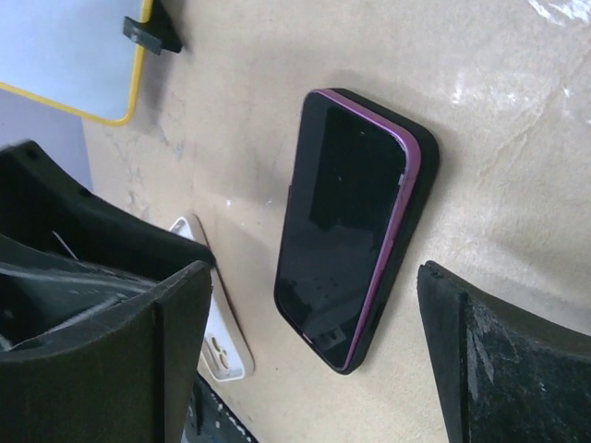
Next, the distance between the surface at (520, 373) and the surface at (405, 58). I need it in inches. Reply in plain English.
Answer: In the real scene, the surface at (520, 373) and the surface at (405, 58) are separated by 5.4 inches, point to point.
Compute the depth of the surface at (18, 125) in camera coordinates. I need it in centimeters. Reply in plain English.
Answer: The camera is separated from the surface at (18, 125) by 58.0 centimeters.
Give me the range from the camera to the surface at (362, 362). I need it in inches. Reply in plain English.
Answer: The surface at (362, 362) appears at a camera distance of 9.0 inches.
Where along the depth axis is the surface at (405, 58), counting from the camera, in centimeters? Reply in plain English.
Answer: The surface at (405, 58) has a depth from the camera of 16.7 centimeters.
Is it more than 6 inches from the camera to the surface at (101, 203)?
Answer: Yep
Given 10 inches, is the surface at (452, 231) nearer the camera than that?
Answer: Yep
